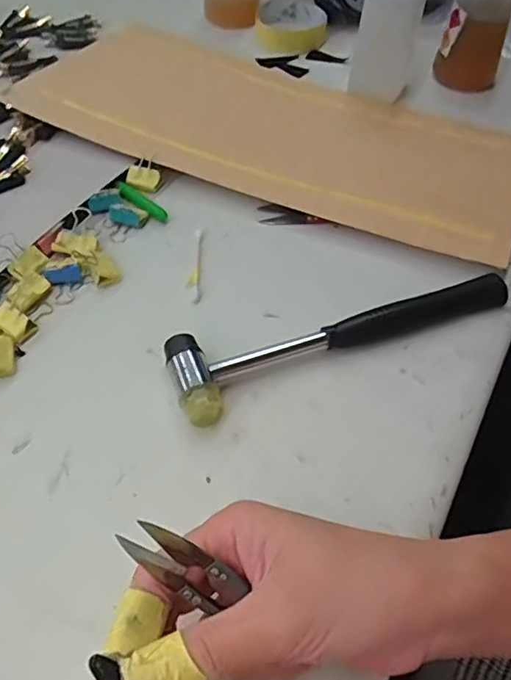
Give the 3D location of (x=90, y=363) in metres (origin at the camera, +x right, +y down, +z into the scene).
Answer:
(-0.107, 0.015, 0.378)

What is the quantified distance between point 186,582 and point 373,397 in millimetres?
171

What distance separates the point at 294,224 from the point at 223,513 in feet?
0.878

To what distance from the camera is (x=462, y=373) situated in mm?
381

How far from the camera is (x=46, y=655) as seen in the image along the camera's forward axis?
0.278 meters

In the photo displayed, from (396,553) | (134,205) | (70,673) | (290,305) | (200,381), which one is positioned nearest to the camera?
(396,553)

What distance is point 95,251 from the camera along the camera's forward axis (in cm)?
42.4

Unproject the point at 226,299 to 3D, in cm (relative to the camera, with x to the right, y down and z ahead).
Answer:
(-2.1, -2.9, 41.3)

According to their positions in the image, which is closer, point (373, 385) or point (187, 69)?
point (373, 385)

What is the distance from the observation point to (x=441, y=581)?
232 millimetres

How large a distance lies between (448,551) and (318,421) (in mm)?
120

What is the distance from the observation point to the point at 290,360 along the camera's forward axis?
36.8cm

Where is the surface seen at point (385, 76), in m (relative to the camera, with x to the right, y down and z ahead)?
(0.132, -0.268, 0.575)

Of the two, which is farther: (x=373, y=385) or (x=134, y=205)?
(x=134, y=205)

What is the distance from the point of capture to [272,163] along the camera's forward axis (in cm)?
61.9

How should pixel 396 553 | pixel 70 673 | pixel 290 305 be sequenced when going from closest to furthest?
1. pixel 396 553
2. pixel 70 673
3. pixel 290 305

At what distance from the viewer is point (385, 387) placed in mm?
366

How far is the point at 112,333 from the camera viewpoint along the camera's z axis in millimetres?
393

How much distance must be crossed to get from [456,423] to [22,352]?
0.280 metres

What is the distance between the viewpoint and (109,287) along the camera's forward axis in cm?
41.7

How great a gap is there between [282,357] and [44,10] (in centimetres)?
53.0

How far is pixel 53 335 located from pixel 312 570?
0.248 meters

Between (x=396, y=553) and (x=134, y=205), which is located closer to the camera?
(x=396, y=553)
